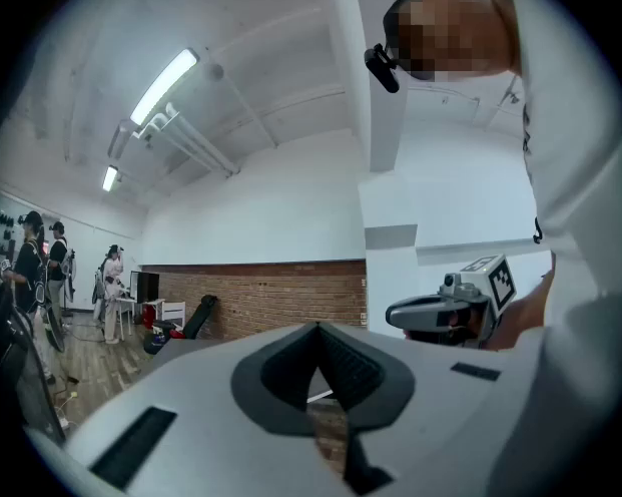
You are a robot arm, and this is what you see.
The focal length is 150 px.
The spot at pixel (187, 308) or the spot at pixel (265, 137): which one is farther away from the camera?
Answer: Between the spot at pixel (187, 308) and the spot at pixel (265, 137), the one lying at greater depth is the spot at pixel (187, 308).
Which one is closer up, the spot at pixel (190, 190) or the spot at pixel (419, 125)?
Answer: Between the spot at pixel (190, 190) and the spot at pixel (419, 125), the lens is nearest to the spot at pixel (419, 125).
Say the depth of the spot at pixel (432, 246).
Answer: From the lens, the spot at pixel (432, 246) is about 3.6 ft away.
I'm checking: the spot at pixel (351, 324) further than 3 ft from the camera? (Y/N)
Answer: Y
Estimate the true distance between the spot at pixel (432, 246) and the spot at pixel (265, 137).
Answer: The spot at pixel (432, 246) and the spot at pixel (265, 137) sit about 7.5 ft from each other.
